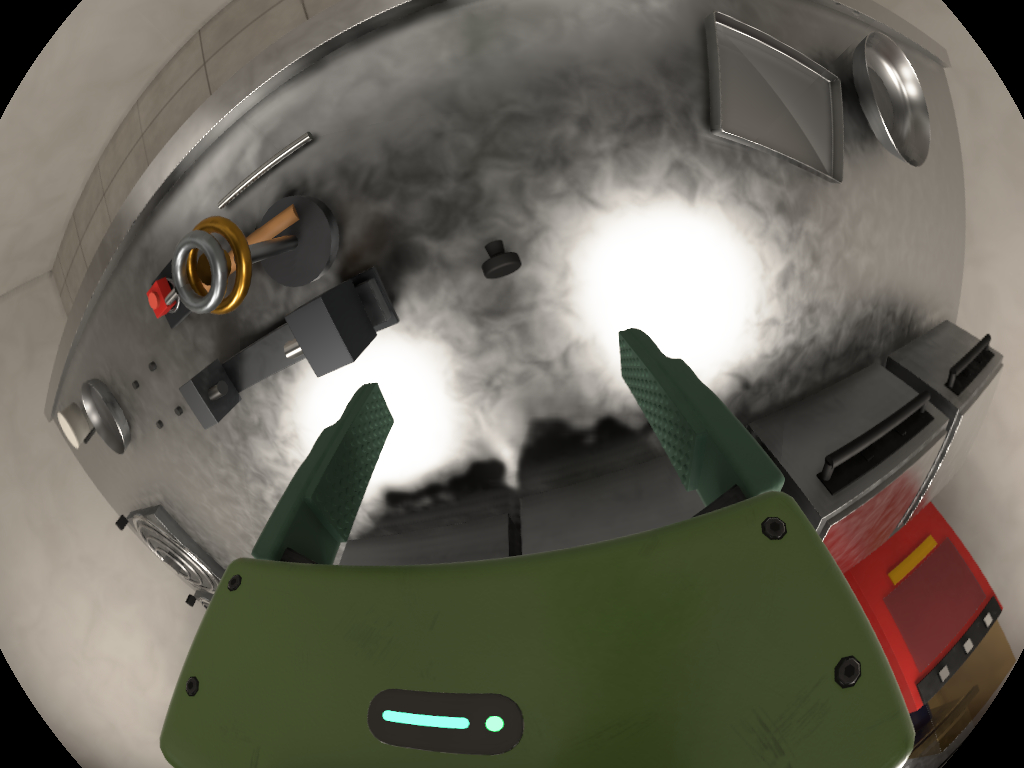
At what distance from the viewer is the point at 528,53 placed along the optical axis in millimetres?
340

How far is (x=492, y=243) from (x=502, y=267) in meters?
0.04

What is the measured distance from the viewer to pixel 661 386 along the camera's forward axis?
97 millimetres

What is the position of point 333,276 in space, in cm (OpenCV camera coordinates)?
(-29.2, -17.6, 49.8)

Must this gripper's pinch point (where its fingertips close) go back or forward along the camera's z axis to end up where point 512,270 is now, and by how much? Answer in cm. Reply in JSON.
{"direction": "forward", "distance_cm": 33.8}

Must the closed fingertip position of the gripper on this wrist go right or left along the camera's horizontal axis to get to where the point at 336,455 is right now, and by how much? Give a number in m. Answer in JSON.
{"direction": "left", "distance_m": 0.052}

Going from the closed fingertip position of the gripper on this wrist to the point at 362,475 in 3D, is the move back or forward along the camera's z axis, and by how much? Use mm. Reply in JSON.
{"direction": "back", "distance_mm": 30}

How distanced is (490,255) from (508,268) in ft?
0.11

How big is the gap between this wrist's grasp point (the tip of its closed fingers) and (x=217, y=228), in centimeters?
37.0

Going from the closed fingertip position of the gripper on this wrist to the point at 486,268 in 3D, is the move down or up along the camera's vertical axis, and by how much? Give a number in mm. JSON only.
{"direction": "up", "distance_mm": 157}

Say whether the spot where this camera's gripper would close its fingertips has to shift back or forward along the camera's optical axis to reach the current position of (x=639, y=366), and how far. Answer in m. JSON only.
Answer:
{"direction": "back", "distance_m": 0.030}

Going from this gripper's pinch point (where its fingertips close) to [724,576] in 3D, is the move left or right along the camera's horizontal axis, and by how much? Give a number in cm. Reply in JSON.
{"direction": "right", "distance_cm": 3.3}

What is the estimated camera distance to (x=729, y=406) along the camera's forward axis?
640mm

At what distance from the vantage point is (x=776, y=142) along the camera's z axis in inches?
14.78

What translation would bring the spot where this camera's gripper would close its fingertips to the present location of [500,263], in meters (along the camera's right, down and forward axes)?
(-0.010, -0.160, 0.303)

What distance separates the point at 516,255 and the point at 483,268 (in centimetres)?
5.0

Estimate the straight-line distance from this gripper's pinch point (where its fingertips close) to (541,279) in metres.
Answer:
0.40

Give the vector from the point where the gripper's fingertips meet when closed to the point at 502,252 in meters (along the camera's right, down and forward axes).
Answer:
(-0.008, -0.183, 0.320)

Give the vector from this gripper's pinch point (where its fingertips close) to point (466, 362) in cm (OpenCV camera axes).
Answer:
(-7.1, -3.4, 43.4)

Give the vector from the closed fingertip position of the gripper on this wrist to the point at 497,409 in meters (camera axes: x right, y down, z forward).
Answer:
(-0.020, 0.048, 0.481)
